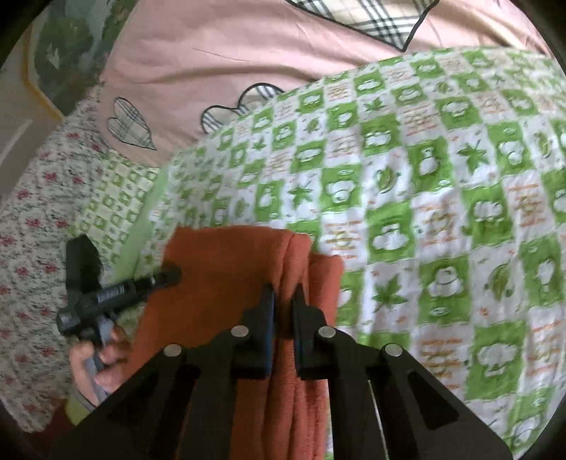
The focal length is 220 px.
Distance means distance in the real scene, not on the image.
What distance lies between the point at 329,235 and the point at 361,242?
0.094 feet

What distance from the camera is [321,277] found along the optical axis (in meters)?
0.147

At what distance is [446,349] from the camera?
0.087 meters

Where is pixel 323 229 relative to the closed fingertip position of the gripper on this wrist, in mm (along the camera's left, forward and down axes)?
(-36, 57, -40)

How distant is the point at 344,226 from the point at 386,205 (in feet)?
0.131

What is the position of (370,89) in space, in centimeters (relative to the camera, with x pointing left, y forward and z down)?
(-10.5, 20.1, -17.0)

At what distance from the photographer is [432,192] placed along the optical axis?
133 mm

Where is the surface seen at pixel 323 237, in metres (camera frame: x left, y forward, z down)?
(-0.036, 0.185, 0.003)

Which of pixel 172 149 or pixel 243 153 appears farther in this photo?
pixel 172 149

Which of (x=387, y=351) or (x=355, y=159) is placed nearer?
(x=387, y=351)

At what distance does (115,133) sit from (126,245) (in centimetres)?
34.5

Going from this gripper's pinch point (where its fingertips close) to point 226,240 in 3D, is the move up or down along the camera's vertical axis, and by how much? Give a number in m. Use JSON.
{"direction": "up", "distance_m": 0.030}

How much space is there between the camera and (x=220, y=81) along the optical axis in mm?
292

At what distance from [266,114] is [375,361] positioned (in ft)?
1.075

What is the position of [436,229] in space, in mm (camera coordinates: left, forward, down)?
(-111, 126, -3)

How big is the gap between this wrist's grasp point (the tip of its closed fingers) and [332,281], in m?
0.039

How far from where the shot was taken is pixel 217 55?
0.242 meters

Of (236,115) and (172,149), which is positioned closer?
(236,115)

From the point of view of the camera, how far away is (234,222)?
251 millimetres

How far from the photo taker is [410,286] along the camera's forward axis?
12.6 cm

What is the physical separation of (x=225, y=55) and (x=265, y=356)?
36.9cm

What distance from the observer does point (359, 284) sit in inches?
6.01

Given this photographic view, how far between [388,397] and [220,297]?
145 mm

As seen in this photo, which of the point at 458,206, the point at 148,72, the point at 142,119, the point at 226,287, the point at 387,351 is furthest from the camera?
the point at 142,119

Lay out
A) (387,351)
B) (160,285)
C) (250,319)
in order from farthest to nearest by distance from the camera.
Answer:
(160,285) → (250,319) → (387,351)

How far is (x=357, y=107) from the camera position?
0.206m

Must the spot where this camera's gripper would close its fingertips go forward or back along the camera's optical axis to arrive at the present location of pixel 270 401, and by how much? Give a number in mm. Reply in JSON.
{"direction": "back", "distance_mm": 33}
